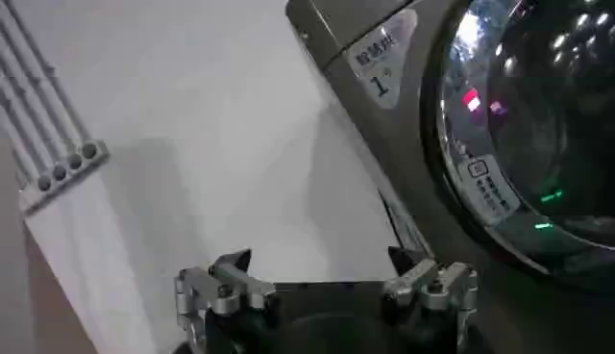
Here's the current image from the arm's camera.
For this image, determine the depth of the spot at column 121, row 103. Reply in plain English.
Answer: Around 1.41 m.
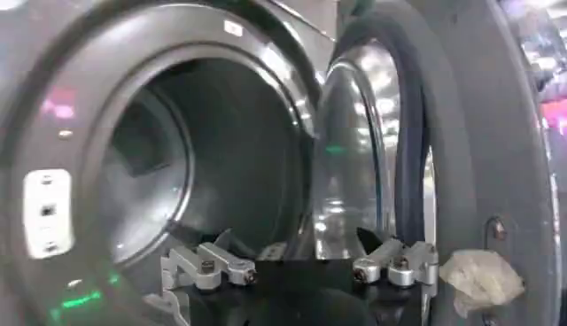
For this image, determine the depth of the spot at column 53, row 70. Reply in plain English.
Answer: Around 0.27 m.
